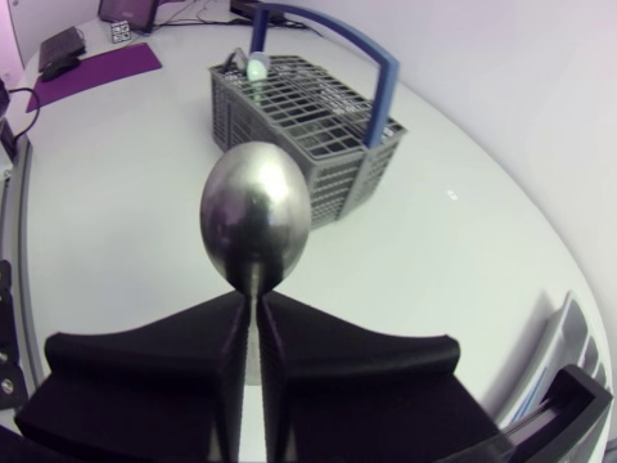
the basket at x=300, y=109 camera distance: 28.8 cm
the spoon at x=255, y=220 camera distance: 7.7 cm
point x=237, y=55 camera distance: 29.9 cm
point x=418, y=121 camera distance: 59.2 cm
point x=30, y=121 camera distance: 35.9 cm
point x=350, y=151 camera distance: 25.8 cm
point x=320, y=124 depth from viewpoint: 28.6 cm
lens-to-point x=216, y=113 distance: 36.1 cm
